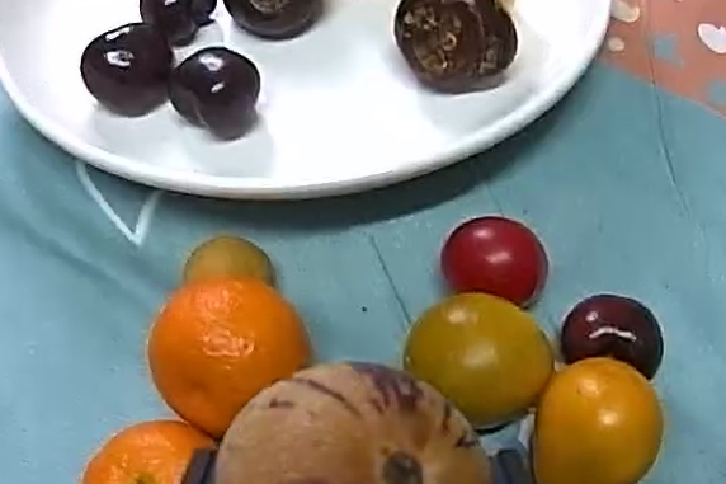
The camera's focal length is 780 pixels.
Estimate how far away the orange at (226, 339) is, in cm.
21.5
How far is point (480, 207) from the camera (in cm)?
26.2
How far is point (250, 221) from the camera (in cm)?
26.2
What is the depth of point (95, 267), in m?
0.255
